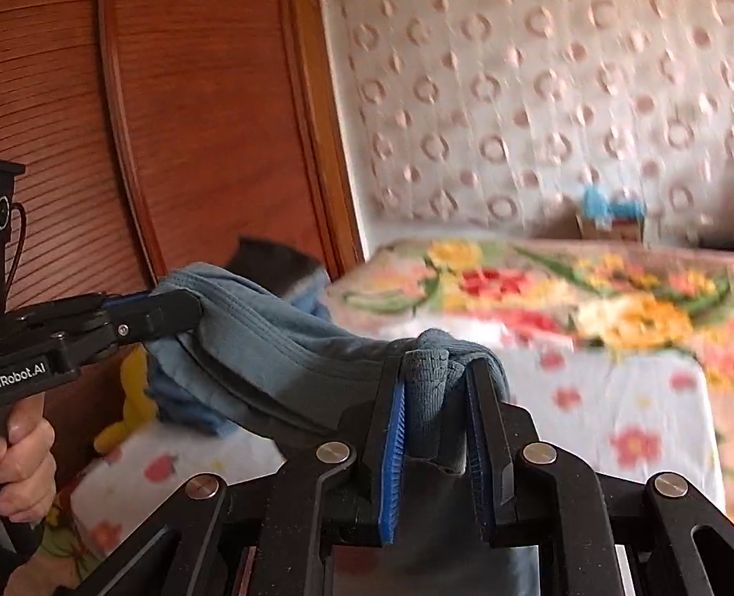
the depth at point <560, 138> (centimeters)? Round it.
177 cm
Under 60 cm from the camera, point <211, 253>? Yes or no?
no
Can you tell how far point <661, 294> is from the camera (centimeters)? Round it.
101 cm
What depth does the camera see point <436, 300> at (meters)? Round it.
1.23 m
